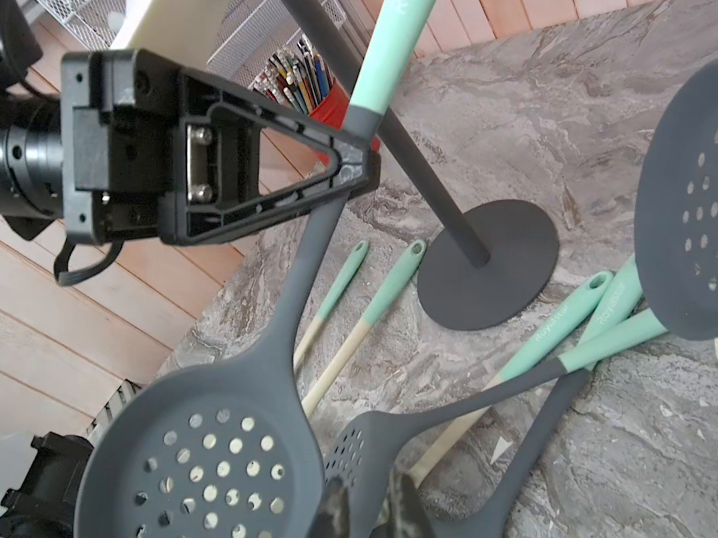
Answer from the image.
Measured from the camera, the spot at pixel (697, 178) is 20 centimeters away.
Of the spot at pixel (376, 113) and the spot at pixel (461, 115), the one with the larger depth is the spot at pixel (461, 115).
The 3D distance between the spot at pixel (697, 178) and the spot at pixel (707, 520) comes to 17 centimeters.
